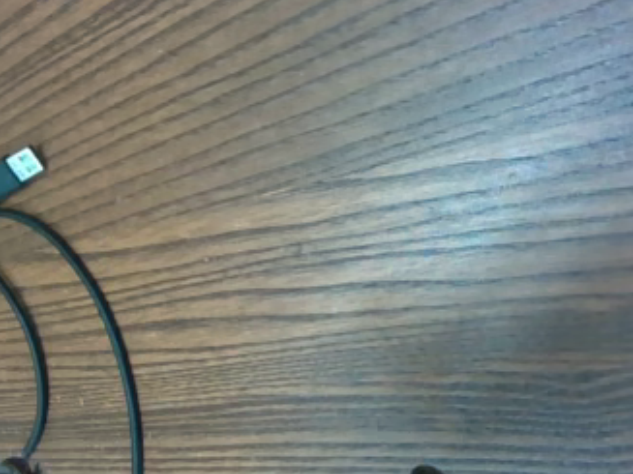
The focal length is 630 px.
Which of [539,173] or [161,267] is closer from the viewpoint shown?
[539,173]

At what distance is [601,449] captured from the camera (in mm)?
193

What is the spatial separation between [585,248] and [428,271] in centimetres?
4.5

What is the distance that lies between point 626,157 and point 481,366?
0.073 metres

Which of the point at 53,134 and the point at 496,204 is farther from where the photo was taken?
the point at 53,134

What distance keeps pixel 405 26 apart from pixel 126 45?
109mm

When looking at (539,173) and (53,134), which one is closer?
(539,173)

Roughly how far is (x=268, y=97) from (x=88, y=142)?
0.081m

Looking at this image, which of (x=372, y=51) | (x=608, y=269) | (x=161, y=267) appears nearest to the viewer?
(x=608, y=269)

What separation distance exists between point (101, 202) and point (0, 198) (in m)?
0.056

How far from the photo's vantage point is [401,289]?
0.211 metres

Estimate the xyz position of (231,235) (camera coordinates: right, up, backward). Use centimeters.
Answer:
(-3.2, 0.1, -23.1)

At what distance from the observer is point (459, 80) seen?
20.5cm

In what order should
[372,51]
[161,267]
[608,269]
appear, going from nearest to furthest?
[608,269] < [372,51] < [161,267]

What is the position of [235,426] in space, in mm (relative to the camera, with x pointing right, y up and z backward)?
(-31, -71, -231)

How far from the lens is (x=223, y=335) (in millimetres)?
232

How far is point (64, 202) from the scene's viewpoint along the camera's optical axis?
0.256 meters

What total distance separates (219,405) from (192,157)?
0.310ft

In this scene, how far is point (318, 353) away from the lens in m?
0.220

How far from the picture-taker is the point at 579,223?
0.195 metres

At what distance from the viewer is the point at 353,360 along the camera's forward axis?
21.6 centimetres

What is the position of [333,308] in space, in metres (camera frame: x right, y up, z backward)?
(0.005, -0.025, -0.219)

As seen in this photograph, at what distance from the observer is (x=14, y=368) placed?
266 mm
